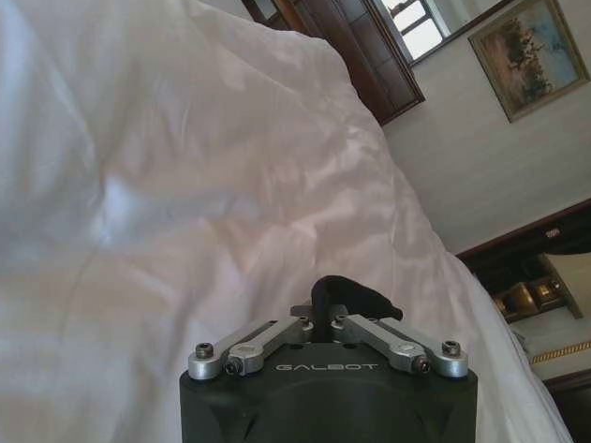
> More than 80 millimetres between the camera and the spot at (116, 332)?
Yes.
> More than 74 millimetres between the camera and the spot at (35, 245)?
Yes.
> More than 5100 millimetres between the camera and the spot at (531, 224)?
No.
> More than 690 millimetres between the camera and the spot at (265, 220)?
No.
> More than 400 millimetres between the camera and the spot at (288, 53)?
Yes.
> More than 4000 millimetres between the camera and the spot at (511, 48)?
No.
